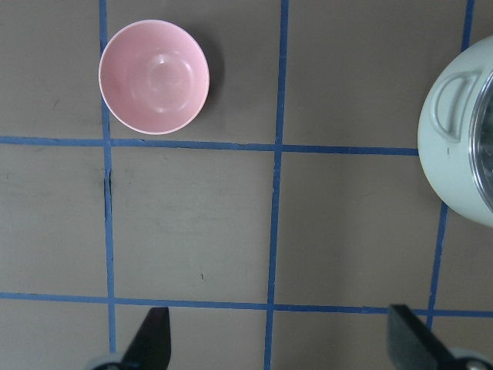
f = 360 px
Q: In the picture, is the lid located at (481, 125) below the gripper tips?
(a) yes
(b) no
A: b
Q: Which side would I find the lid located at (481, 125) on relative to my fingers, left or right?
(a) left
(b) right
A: b
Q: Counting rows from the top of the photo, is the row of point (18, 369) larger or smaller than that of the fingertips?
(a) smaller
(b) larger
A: b
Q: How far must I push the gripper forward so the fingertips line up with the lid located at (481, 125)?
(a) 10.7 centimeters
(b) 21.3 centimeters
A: b
